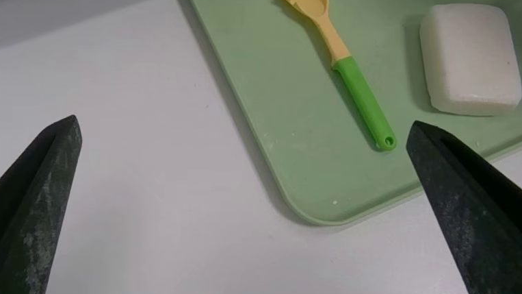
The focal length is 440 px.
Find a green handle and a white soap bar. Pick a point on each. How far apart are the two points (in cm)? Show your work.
Green handle: at (344, 66), depth ~ 32.8 cm
White soap bar: at (469, 56), depth ~ 31.9 cm
Difference in the image plane ~ 8.9 cm
Depth difference = 32.8 - 31.9 = 0.9 cm
Distance = sqrt(difference in the image plane**2 + depth difference**2) = sqrt(8.9**2 + 0.9**2) = 8.9 cm
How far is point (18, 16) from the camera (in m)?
0.35
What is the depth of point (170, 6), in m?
0.36
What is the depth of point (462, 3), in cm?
36.9
